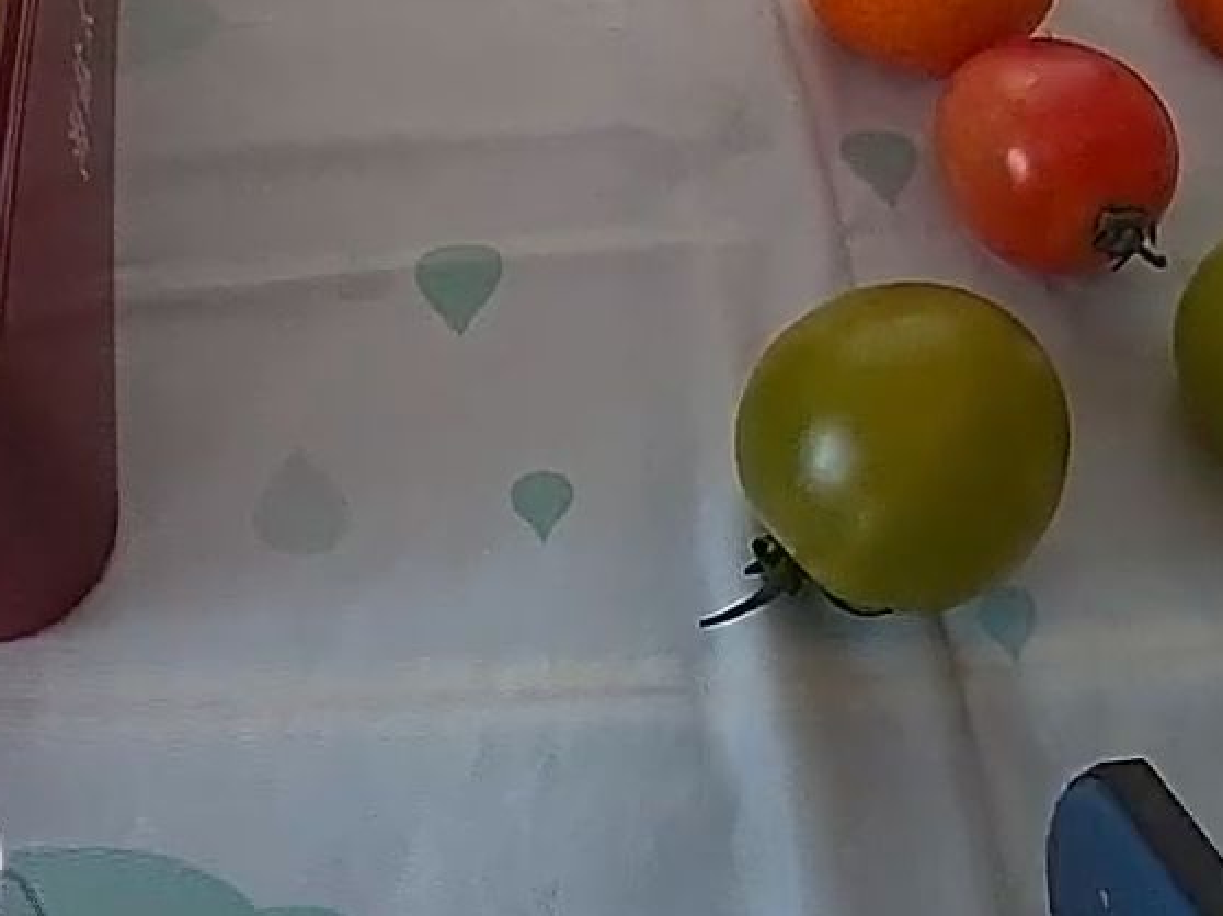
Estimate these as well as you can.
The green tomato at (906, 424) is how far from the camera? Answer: The depth is 13.2 centimeters.
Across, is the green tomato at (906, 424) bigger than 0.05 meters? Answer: no
